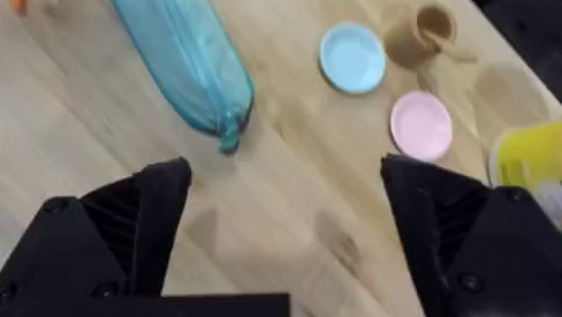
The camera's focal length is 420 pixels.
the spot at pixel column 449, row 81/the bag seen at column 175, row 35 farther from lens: spot at pixel column 449, row 81
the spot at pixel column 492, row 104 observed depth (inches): 21
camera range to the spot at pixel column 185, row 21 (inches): 13
